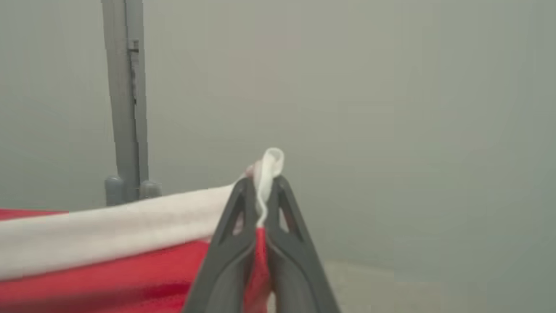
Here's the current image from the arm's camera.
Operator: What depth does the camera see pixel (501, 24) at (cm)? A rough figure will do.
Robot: The distance from the camera to pixel (501, 24) is 53cm.
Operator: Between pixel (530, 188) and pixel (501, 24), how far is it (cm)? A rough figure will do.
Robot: Measured in 3D, the distance from pixel (501, 24) to pixel (530, 188) is 29cm.
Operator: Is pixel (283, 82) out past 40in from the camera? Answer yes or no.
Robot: no
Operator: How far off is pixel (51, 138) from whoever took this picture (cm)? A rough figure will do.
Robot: Along the camera's viewing axis, pixel (51, 138) is 66cm out.
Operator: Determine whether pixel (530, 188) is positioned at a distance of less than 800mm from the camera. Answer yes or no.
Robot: yes
